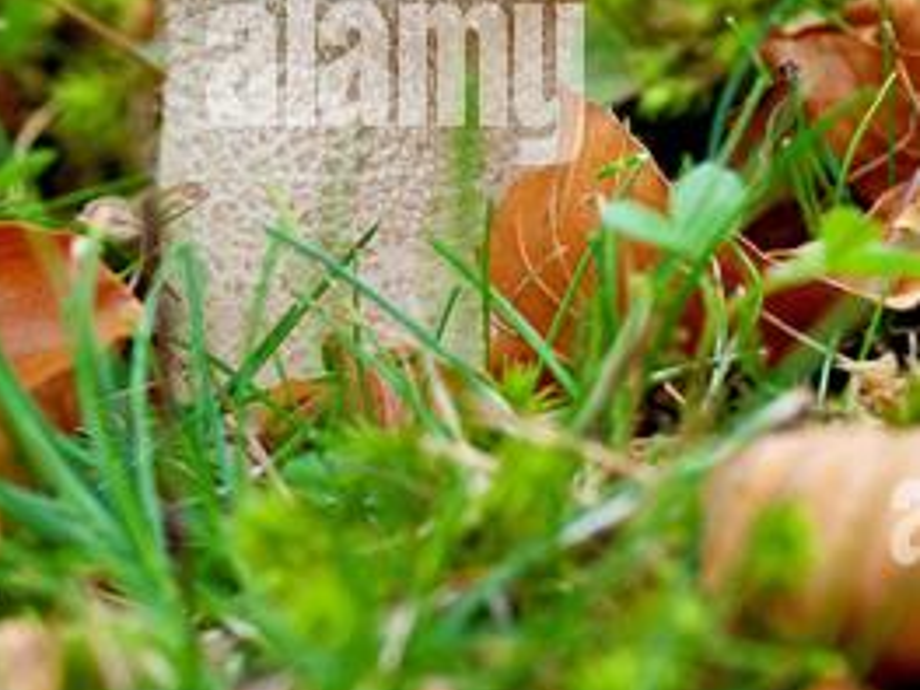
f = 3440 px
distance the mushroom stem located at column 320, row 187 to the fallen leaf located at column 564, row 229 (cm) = 2.6
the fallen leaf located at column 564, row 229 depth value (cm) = 29.1
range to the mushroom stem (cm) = 30.6
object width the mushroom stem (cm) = 3.4
